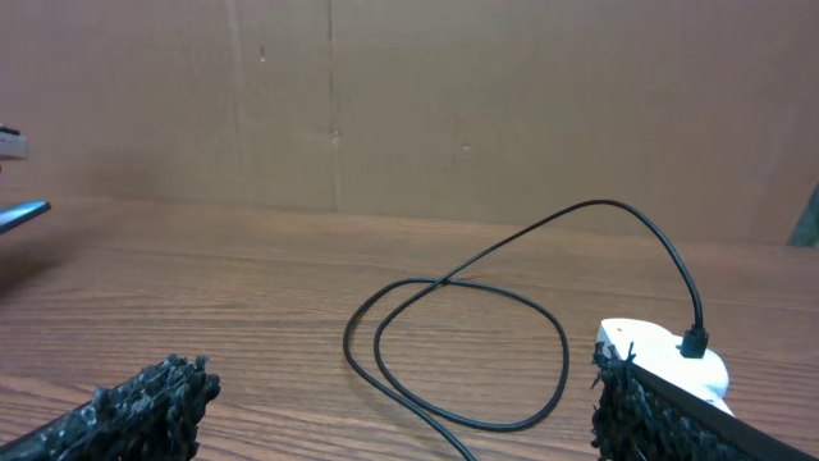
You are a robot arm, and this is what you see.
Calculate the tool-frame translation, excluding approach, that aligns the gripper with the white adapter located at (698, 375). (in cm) right by 19.4, then down by 13.2
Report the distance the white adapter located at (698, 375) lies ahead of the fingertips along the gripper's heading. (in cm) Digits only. 13.9
